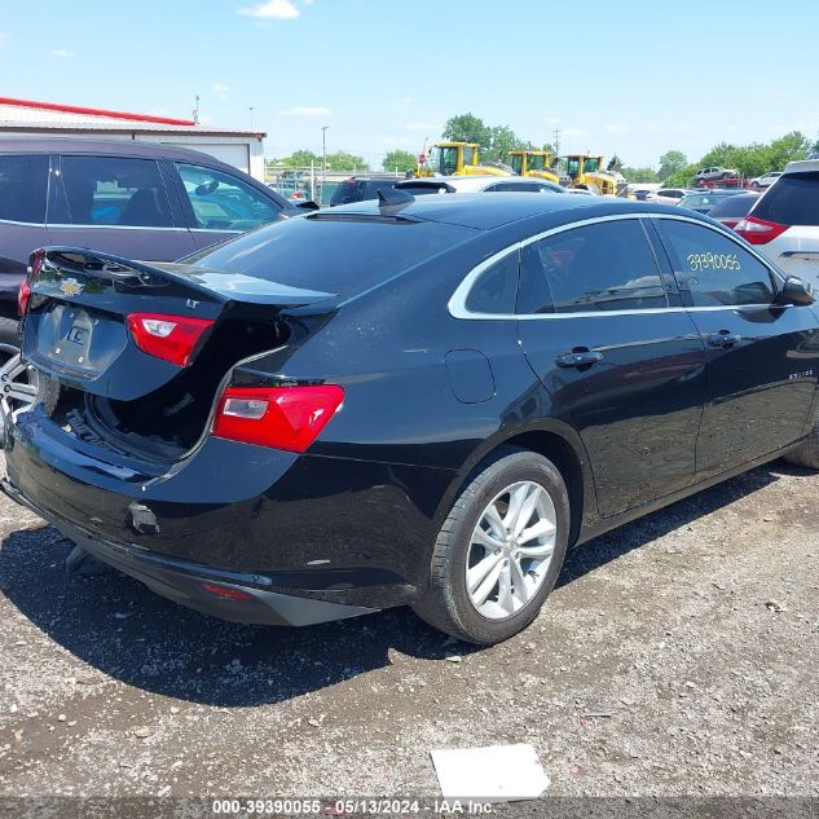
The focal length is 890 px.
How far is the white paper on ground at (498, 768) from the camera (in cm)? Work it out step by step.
Edges: (436, 777), (544, 770)
Actual size ≈ 33.4 cm
Apparent size = √((544 - 436)² + (777 - 770)²) = 108 px
Distance from the camera = focal length · actual size / apparent size = 890 · 33.4 / 108 = 275.2 cm
